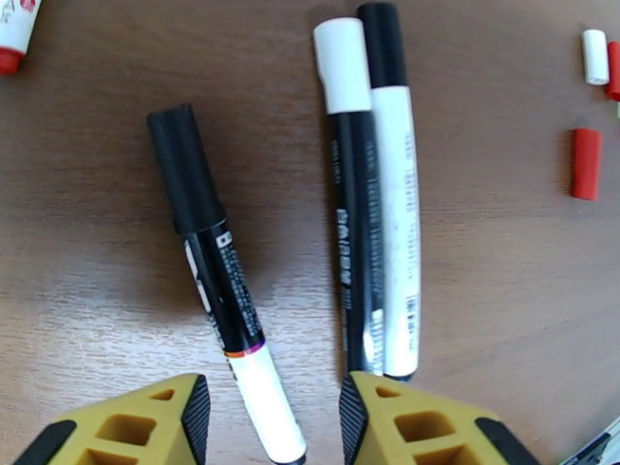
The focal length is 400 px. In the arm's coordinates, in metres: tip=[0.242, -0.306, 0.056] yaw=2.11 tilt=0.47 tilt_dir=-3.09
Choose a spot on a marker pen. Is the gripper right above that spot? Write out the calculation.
Marker pen: at (198, 211)
Where the gripper would land: (262, 331)
Offset right in the image ≈ -0.019 m
Offset up in the image ≈ 0.040 m
Image right, in the arm's axes = (cos(yaw), sin(yaw)) = (cos(2.11), sin(2.11)) = (-0.513, 0.858)
Image up, in the arm's axes = (-sin(yaw), cos(yaw)) = (-0.858, -0.513)
Move = offset right * image right + offset up * image up = -0.019 * (-0.513, 0.858) + 0.040 * (-0.858, -0.513) = (-0.025, -0.037) m
Goal = tip + move = (0.242, -0.306) + (-0.025, -0.037) = (0.217, -0.343) m
Distance to move = sqrt((-0.025)^2 + (-0.037)^2) = 0.045 m
Lined up (within 0.02 m)? 0.045 >= 0.02, so no
